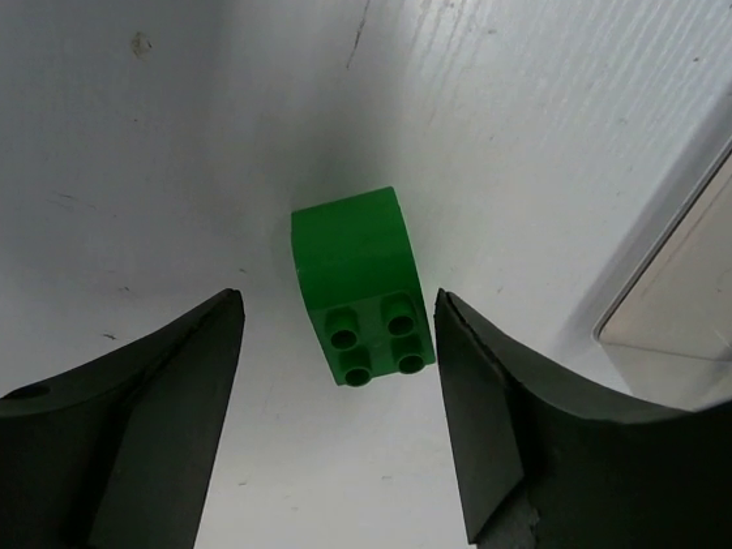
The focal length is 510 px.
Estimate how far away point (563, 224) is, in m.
0.17
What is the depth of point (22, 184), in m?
0.14
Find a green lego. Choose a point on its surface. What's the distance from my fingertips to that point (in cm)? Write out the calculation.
Where the fingertips would meet: at (337, 300), depth: about 14.9 cm
Green lego: at (359, 281), depth: about 13.5 cm
Ahead = object depth - fingertip depth = 13.5 - 14.9 = -1.4 cm
Right of the fingertips: about 0.6 cm
Down from the fingertips: about -0.7 cm
Distance = sqrt(ahead^2 + right^2 + down^2) = sqrt((-1.4)^2 + 0.6^2 + (-0.7)^2) = 1.7 cm
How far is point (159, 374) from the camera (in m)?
0.09
